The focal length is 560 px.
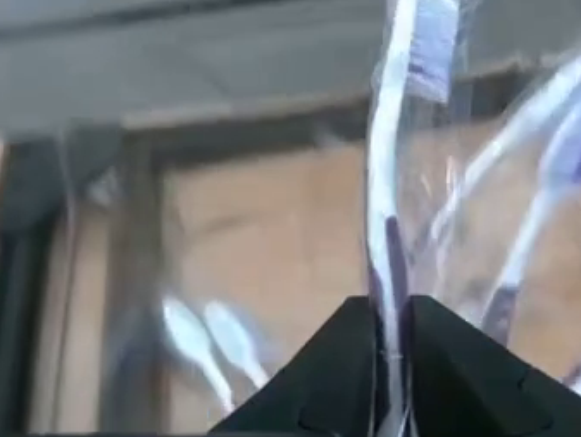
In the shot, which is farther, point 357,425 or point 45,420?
point 45,420

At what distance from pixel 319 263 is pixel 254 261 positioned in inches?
1.26

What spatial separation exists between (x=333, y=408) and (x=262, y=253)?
0.216 meters

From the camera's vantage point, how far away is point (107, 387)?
0.233 meters

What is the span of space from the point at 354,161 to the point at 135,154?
116mm

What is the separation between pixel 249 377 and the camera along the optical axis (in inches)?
9.22

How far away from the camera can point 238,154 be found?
313 mm

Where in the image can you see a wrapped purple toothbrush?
(397, 133)

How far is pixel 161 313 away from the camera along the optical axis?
0.255 m

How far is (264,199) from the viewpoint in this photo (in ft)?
0.971

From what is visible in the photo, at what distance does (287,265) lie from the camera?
27.2 centimetres

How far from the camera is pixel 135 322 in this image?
0.252m

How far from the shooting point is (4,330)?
0.251 metres

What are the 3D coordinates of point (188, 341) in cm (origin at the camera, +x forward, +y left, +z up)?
(24.5, 4.3, -5.3)

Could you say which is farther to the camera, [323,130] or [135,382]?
[323,130]

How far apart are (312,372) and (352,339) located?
0.51 inches

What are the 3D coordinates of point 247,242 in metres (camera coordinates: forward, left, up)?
(0.282, 0.020, -0.012)

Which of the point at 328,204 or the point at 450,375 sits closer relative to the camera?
the point at 450,375
